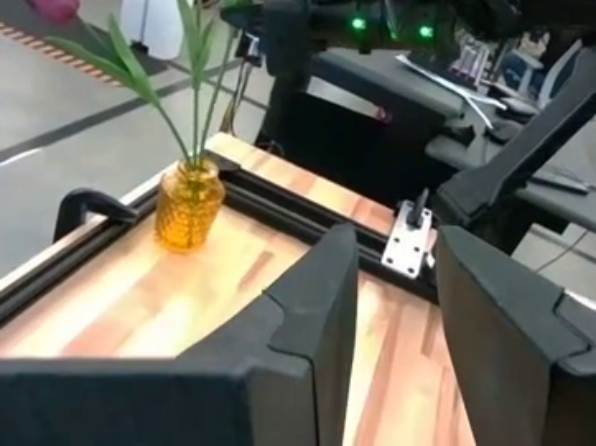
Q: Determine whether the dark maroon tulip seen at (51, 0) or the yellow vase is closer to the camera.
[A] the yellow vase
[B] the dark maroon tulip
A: [B] the dark maroon tulip
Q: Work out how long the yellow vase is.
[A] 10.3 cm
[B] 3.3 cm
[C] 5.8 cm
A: [A] 10.3 cm
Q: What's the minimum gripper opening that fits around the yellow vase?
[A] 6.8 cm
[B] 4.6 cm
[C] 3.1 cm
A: [A] 6.8 cm
